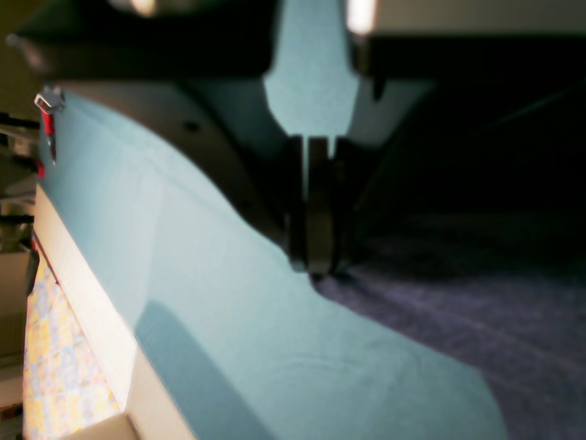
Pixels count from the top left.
Input: Can you estimate how far point x=176, y=402 is from point x=417, y=379, in cm?
Output: 31 centimetres
Input: Between point x=417, y=379 and point x=340, y=410, what's closest to the camera?
Output: point x=417, y=379
Input: Which is nearer to the camera, would you say: point x=99, y=205 or point x=176, y=326?
Output: point x=176, y=326
Input: How far does point x=176, y=402 lie from the point of view of this shot, in cm?
Output: 38 centimetres
Input: Distance from camera: which is greater, point x=335, y=299 or point x=149, y=410?
Output: point x=149, y=410
